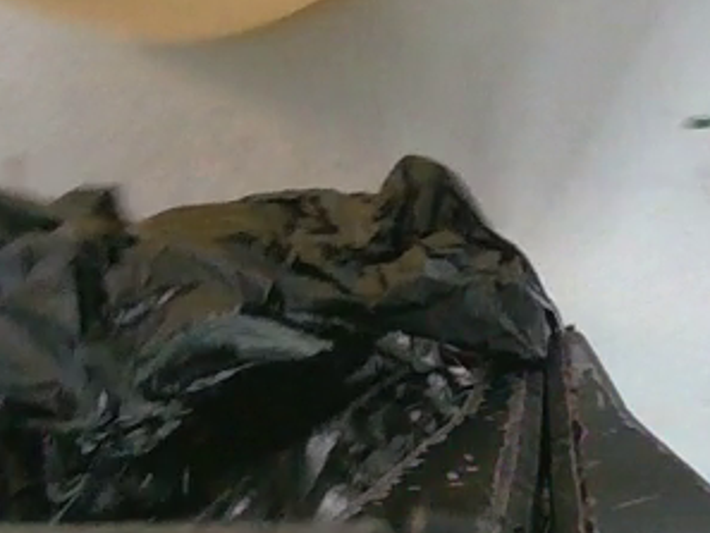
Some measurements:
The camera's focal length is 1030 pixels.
> Point (417,498) — depth (inches)? Format: JSON
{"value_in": 3.5}
> How much farther from the viewer is point (268,51) than point (651,84) (inches)? Format: JSON
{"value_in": 2.4}
> How far is point (381,75) from where the picture was taken (inches)? Format: JSON
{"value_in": 12.6}
